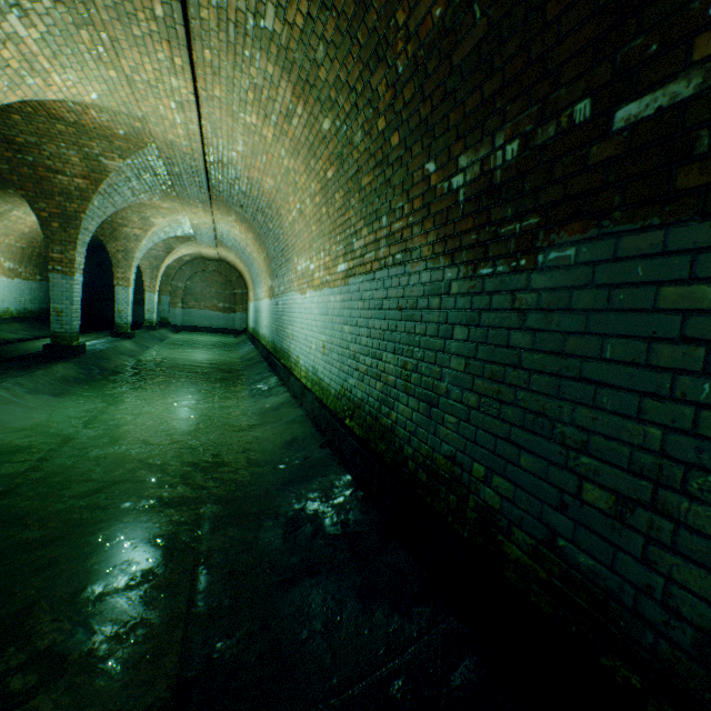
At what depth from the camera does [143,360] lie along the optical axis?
10422mm

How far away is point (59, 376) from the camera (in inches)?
260

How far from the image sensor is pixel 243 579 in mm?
2318

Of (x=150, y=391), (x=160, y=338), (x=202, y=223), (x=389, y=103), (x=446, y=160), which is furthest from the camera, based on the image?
(x=160, y=338)

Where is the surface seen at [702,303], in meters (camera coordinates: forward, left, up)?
(1.06, -1.03, 0.15)

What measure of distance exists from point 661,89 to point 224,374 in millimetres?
9473

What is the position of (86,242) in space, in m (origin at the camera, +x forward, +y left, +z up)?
(8.32, 6.31, 2.64)

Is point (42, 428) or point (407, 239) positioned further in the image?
point (42, 428)

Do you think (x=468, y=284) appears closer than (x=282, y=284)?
Yes

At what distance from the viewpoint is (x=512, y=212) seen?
176 cm

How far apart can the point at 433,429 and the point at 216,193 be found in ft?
30.6

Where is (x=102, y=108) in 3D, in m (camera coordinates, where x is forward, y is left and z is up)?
(5.58, 3.97, 3.88)

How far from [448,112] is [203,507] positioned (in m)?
3.55

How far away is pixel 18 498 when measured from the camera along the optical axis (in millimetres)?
3234

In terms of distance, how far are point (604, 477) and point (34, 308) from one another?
21967 millimetres

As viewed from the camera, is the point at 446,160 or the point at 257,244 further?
the point at 257,244

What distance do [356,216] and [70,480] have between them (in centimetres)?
403

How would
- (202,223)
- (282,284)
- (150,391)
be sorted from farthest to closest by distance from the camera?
(202,223) → (282,284) → (150,391)

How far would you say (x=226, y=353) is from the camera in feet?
45.3

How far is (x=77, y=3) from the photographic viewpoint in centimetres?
360

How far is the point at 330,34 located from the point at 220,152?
15.1 ft

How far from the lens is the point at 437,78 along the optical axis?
221cm

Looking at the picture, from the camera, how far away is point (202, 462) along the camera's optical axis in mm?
4320
